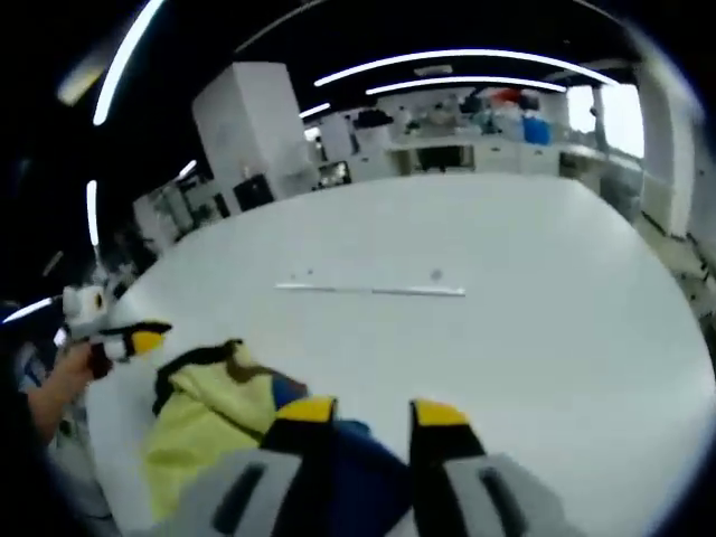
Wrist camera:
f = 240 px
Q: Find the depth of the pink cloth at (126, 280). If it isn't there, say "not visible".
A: not visible
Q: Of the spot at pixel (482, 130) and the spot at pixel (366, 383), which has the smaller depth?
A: The spot at pixel (366, 383)
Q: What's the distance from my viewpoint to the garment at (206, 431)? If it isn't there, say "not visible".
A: 7.1 inches
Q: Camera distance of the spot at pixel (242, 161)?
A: 85.3 inches
